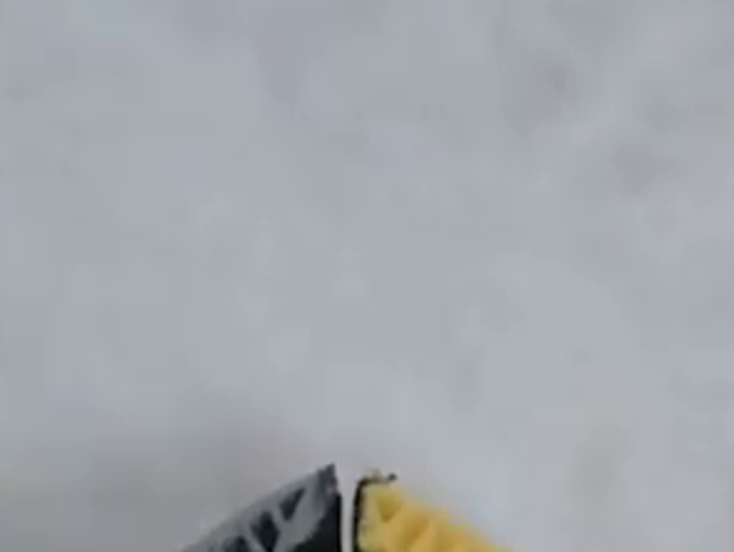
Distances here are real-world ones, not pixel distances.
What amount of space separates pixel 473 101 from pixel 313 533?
0.065m

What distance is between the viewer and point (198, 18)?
6.23 inches

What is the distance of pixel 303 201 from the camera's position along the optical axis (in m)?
0.152

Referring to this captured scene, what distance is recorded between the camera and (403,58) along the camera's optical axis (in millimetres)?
155

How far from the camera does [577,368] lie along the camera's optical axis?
0.146 metres

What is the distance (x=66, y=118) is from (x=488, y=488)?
7.6 cm

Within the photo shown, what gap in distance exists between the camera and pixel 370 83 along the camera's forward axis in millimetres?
155

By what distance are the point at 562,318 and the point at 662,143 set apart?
0.028 meters

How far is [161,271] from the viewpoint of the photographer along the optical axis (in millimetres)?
151

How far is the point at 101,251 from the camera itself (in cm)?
15.2

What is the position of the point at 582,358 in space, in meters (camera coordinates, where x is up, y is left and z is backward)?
(-0.011, -0.028, -0.146)

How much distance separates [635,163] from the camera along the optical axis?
151mm

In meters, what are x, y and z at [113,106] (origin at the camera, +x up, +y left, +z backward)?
(0.023, 0.035, -0.156)

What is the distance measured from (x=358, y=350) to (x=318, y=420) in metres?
0.011

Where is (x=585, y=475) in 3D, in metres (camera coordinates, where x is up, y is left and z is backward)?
(-0.026, -0.028, -0.143)

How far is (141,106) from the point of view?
156 mm

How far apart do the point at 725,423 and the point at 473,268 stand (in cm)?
3.8

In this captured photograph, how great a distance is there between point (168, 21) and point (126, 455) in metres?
0.060
